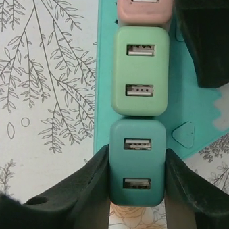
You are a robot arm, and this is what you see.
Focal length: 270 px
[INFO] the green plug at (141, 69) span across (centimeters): 2.6
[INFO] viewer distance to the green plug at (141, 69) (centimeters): 12.3
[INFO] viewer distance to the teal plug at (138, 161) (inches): 5.0
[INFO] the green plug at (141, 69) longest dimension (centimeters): 4.1
